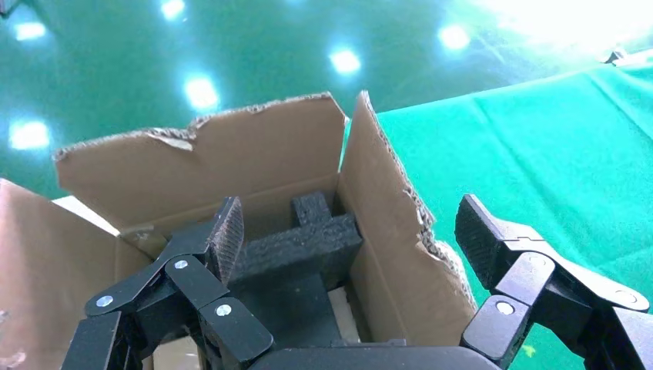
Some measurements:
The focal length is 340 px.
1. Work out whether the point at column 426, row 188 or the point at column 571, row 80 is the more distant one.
Probably the point at column 571, row 80.
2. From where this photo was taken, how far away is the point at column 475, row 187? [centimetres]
48.4 centimeters or so.
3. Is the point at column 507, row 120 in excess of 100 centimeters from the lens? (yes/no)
No
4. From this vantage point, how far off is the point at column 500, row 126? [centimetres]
About 53.2 centimeters.
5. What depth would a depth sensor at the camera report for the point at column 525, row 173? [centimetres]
About 50.1 centimeters from the camera.
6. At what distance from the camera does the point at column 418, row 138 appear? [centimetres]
It's roughly 51.2 centimeters from the lens.
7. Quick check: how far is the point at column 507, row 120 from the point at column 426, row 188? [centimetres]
It's about 19.5 centimeters.
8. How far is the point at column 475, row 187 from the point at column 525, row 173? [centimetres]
I'd say 8.8 centimeters.
